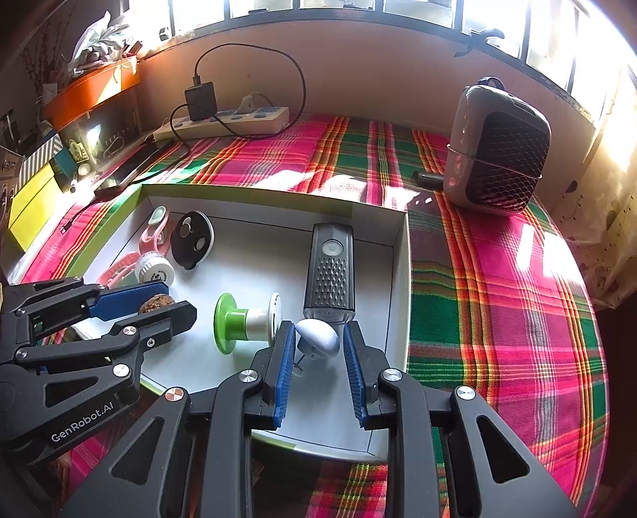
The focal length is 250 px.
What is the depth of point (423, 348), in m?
0.13
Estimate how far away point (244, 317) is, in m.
0.12
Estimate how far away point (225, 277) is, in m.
0.16
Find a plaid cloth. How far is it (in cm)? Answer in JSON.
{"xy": [503, 319], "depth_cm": 14.4}
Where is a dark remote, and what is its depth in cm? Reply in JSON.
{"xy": [330, 272], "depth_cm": 13.8}
